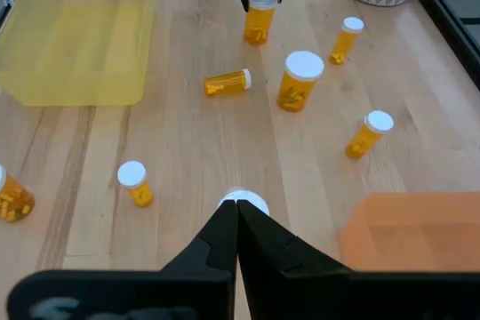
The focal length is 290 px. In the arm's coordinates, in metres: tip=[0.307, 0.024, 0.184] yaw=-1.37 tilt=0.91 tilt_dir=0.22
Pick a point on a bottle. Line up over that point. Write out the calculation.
Bottle: pixel (232, 83)
Spot straight below the gripper: (223, 287)
Gap right in the image ≈ 0.019 m
Gap up in the image ≈ 0.251 m
Image right, in the arm's axes = (cos(yaw), sin(yaw)) = (cos(-1.37), sin(-1.37)) = (0.199, -0.980)
Image up, in the arm's axes = (-sin(yaw), cos(yaw)) = (0.980, 0.199)
Move = gap right × image right + gap up × image up = 0.019 × (0.199, -0.980) + 0.251 × (0.980, 0.199) = (0.250, 0.031) m
Goal = tip + move = (0.307, 0.024) + (0.250, 0.031) = (0.557, 0.055) m
Distance to move = √(0.250² + 0.031²) = 0.252 m
Already lined up (within 0.02 m)? 0.252 ≥ 0.02, so no
